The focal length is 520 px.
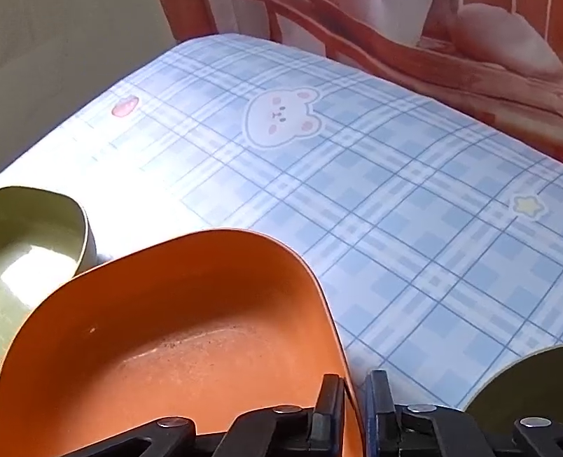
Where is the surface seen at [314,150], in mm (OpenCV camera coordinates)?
(18, -45, 302)

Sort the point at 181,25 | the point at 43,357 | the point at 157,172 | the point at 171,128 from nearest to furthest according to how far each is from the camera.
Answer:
the point at 43,357
the point at 157,172
the point at 171,128
the point at 181,25

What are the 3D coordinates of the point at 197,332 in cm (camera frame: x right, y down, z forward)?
(-3.4, 4.1, 20.5)

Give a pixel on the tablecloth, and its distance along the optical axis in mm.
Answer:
[447, 221], 245 mm

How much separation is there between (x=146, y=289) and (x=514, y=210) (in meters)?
0.176

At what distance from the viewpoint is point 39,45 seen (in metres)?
0.932

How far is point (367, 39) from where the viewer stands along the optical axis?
449 millimetres

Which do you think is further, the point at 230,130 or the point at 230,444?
the point at 230,130

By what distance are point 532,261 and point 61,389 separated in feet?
0.693

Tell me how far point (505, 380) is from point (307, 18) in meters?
0.465

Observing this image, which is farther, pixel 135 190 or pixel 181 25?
pixel 181 25

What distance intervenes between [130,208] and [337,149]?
0.129 m

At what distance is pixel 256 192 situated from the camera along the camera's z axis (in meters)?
0.290

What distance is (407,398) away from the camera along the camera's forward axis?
0.193m

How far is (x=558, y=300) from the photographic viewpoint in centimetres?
20.2

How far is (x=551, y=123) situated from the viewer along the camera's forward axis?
348mm

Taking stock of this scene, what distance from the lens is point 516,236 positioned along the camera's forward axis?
0.753 ft

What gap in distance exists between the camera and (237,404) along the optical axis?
0.182 meters
